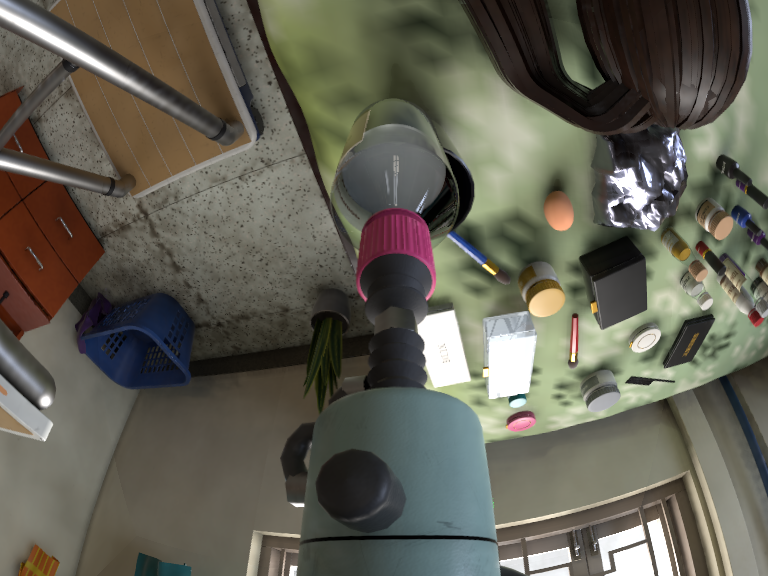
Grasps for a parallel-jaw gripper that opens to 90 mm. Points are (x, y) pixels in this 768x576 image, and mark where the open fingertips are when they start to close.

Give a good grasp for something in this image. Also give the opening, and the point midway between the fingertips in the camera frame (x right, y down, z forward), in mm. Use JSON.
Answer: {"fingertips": [[689, 301], [707, 283]], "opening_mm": 47, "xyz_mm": [556, 8, 481]}

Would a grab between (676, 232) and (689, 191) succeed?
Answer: No

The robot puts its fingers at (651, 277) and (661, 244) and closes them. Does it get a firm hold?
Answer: No

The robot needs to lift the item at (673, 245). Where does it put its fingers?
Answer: [[663, 253], [684, 231]]

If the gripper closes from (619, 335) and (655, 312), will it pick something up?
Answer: No

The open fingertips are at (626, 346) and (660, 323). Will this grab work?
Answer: Yes

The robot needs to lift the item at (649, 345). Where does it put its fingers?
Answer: [[626, 347], [661, 323]]

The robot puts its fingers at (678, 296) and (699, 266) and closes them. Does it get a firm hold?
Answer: No

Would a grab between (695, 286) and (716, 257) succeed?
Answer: No

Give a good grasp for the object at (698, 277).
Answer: [[681, 272], [700, 251]]

